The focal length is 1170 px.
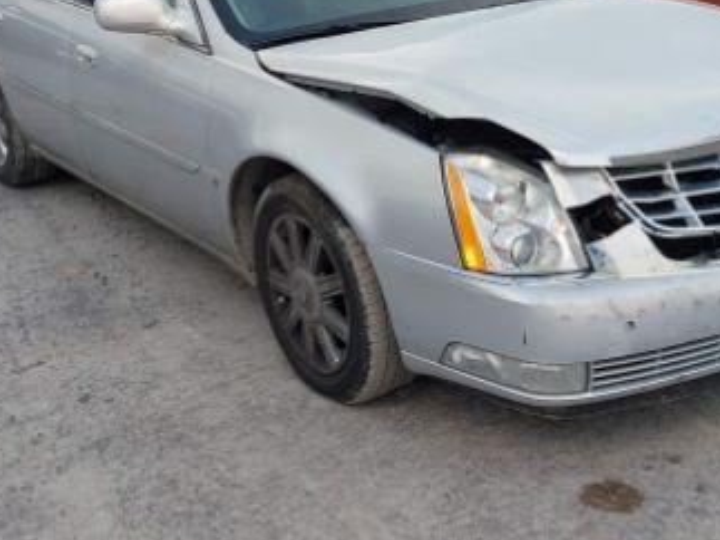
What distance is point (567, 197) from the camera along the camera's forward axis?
2.93m

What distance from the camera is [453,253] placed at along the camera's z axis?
302 centimetres

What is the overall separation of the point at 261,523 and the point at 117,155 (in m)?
2.00

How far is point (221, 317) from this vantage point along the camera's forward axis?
4.40 m

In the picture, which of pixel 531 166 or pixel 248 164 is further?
pixel 248 164

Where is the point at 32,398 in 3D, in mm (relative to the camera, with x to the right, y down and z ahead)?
(-1042, 404, 3887)

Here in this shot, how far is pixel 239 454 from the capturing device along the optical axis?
3.46 meters

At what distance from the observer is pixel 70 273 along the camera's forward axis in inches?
194

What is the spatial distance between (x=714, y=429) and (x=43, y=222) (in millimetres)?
3401

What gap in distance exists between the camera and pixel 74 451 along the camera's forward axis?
354 cm

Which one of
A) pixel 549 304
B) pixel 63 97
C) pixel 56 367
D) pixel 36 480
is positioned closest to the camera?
pixel 549 304

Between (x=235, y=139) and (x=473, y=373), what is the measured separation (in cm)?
117

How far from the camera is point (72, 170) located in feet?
17.4

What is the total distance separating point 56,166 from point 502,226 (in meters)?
3.42

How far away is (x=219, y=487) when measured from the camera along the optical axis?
130 inches

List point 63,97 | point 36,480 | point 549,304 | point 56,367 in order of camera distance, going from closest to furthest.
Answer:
point 549,304
point 36,480
point 56,367
point 63,97

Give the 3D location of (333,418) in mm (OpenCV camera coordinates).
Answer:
(-78, 444, 3604)

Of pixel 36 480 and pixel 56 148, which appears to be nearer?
pixel 36 480

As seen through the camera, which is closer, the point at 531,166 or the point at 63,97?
the point at 531,166

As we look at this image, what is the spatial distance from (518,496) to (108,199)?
328 centimetres

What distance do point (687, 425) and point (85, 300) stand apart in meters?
2.40

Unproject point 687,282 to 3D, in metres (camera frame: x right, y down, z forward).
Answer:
(0.83, 0.03, 2.94)

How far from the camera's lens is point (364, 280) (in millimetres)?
3332
